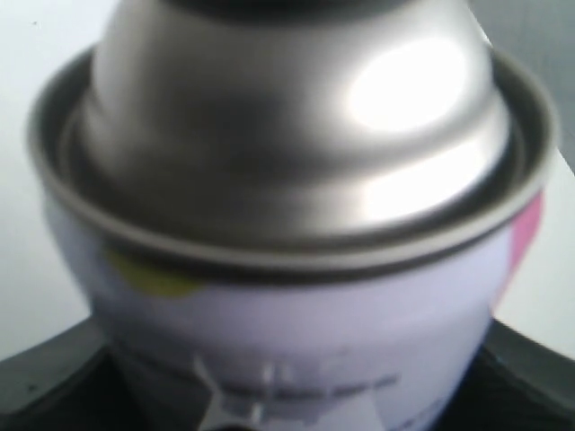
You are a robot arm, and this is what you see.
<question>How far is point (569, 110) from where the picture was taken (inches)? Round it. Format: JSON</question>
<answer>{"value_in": 10}</answer>
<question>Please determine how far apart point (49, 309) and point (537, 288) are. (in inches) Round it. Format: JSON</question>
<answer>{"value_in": 8}</answer>
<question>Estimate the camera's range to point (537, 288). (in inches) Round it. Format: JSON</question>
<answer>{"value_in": 7}</answer>
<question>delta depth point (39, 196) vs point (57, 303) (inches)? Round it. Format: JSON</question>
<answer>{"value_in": 2}</answer>
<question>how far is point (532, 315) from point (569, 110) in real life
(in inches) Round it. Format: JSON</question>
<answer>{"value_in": 6}</answer>
